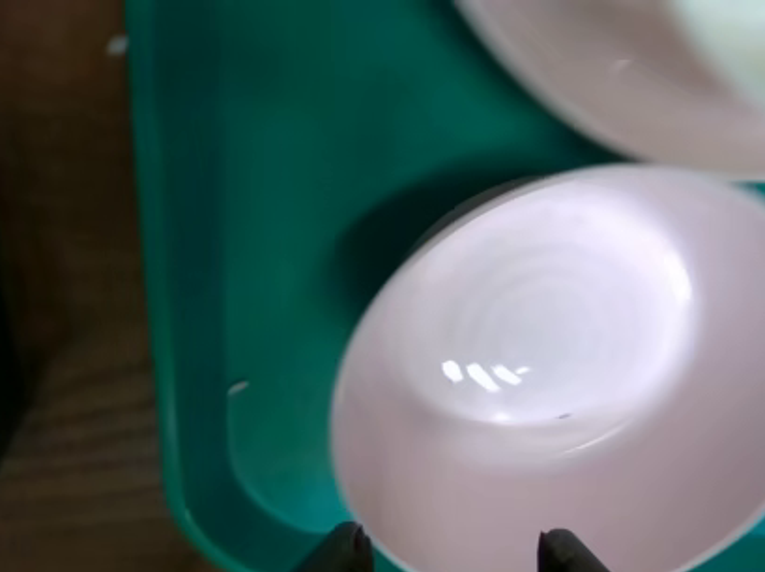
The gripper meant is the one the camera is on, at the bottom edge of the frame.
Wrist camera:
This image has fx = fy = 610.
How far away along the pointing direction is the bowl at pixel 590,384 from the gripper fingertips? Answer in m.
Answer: 0.092 m.
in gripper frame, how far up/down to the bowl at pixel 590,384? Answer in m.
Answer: 0.023 m down.
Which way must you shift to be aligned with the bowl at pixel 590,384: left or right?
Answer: Right.
